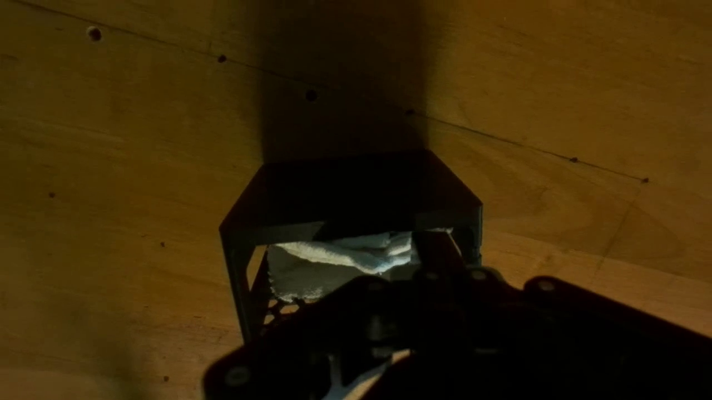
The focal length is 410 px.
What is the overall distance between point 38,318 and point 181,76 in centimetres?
26.6

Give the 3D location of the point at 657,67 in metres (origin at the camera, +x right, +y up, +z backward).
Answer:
(0.232, 0.105, -0.316)

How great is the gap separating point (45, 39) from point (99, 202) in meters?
0.126

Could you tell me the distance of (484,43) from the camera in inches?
12.03

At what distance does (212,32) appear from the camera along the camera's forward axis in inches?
11.65

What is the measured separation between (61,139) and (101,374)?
0.233 m

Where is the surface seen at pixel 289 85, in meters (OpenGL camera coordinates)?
(-0.052, 0.089, -0.311)

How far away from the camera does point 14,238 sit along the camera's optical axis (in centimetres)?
34.6

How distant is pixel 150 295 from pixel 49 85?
0.188 m

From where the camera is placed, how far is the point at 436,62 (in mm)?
309

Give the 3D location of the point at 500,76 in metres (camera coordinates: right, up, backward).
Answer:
(0.109, 0.097, -0.314)

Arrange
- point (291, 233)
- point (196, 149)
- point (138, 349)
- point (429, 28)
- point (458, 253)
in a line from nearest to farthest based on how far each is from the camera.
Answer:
point (458, 253), point (291, 233), point (429, 28), point (196, 149), point (138, 349)

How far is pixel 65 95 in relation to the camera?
0.307 meters

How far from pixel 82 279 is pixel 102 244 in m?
0.042

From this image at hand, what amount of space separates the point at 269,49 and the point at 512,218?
0.797ft

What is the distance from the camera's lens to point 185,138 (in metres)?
0.322

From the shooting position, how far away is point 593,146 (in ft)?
1.103

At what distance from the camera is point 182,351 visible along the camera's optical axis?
1.287 feet

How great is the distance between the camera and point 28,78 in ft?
0.990

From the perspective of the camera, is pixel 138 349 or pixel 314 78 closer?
pixel 314 78

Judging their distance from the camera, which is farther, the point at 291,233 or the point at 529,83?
the point at 529,83

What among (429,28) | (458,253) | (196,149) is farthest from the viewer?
(196,149)
